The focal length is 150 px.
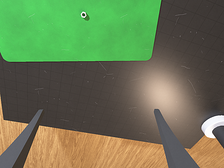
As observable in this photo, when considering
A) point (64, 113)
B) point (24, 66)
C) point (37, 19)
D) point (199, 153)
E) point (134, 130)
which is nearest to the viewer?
point (37, 19)

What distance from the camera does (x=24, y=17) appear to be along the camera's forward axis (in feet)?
0.927

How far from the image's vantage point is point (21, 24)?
28.9 cm

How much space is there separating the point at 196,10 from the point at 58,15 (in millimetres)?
277

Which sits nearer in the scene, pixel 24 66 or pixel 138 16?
pixel 138 16

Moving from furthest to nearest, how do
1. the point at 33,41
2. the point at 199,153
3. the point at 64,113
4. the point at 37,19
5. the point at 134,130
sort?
1. the point at 199,153
2. the point at 134,130
3. the point at 64,113
4. the point at 33,41
5. the point at 37,19

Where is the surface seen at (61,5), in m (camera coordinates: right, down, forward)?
(-0.096, -0.149, 0.274)

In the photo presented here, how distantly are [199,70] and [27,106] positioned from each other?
47.4cm

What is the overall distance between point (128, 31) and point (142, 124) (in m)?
0.305

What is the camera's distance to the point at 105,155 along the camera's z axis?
1894 millimetres

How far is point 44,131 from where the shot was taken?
1.589 meters

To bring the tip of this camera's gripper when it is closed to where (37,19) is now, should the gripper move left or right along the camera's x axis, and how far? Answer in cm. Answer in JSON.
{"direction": "left", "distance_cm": 13.5}

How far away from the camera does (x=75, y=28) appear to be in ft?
0.977

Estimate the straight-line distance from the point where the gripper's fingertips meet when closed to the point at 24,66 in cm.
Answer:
29.1

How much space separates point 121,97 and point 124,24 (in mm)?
195

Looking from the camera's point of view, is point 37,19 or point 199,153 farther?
point 199,153

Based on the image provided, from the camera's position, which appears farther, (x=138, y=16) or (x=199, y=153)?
(x=199, y=153)

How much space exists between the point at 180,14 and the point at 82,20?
19.8 cm

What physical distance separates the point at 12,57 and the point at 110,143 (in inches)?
64.90

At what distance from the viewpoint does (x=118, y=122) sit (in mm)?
464

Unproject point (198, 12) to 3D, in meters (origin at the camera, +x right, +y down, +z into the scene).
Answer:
(0.175, -0.146, 0.294)

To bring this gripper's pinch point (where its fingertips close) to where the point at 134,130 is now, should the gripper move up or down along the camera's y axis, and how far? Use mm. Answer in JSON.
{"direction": "down", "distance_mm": 130}

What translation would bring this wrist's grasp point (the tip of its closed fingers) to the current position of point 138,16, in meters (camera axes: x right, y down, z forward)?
(0.066, -0.160, 0.156)

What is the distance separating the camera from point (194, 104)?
1.432 ft

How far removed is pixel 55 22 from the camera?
29.0 centimetres

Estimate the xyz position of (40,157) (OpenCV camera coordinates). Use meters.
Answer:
(-0.920, 0.936, 1.852)

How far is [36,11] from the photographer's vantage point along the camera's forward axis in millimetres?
277
